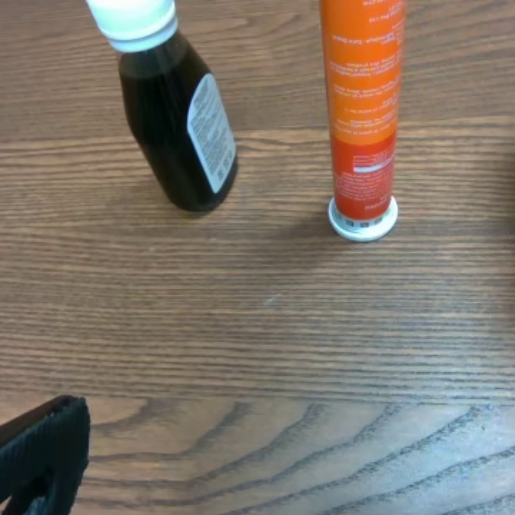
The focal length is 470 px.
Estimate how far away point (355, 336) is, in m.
0.20
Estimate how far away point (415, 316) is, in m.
0.21
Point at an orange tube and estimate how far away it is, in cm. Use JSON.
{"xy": [362, 23], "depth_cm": 13.7}
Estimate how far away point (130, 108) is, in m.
0.20
